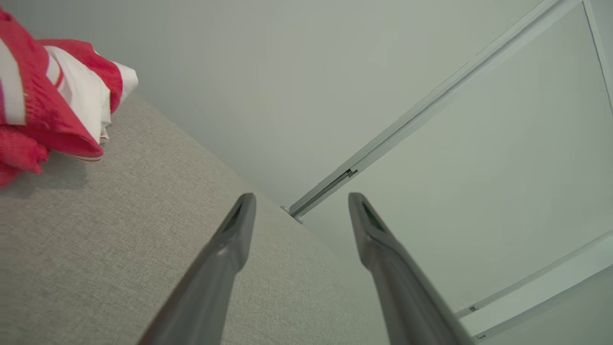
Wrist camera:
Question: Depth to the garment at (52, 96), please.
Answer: 0.149 m

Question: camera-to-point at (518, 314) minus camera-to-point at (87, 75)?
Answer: 0.849 m

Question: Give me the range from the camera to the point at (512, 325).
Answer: 1.080 m

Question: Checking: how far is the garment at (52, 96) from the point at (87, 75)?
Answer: 0.062 m

